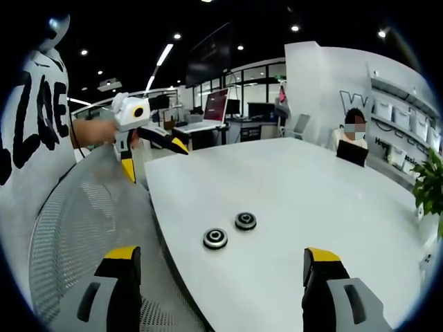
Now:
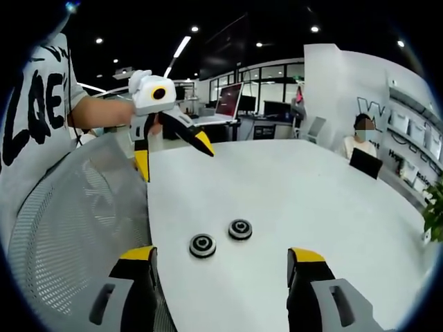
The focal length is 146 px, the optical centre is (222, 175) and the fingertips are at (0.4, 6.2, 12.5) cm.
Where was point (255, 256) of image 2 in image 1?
[262, 243]
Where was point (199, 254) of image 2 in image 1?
[213, 246]
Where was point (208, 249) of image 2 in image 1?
[221, 241]
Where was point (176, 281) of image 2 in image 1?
[196, 273]
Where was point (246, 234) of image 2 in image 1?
[251, 225]
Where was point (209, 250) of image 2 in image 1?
[222, 242]
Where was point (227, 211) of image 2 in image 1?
[230, 206]
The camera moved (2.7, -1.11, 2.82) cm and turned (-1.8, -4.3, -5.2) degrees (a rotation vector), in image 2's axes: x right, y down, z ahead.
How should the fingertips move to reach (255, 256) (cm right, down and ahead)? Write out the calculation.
Match in image 1: (262, 243)
Lens distortion: too large to triangulate
Depth: about 21.1 cm
Right of the camera: about 5.3 cm
Down from the camera: about 13.4 cm
From the fingertips = (right, down, depth) - fingertips = (5.3, 13.4, 21.1) - (0.4, 6.2, 12.5) = (4.9, 7.2, 8.6) cm
Between the fingers? no
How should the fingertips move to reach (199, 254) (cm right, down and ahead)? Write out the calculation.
Match in image 1: (213, 246)
Lens distortion: too large to triangulate
Depth: about 19.5 cm
Right of the camera: about -3.6 cm
Down from the camera: about 11.9 cm
From the fingertips = (right, down, depth) - fingertips = (-3.6, 11.9, 19.5) - (0.4, 6.2, 12.5) = (-4.0, 5.7, 7.0) cm
Between the fingers? no
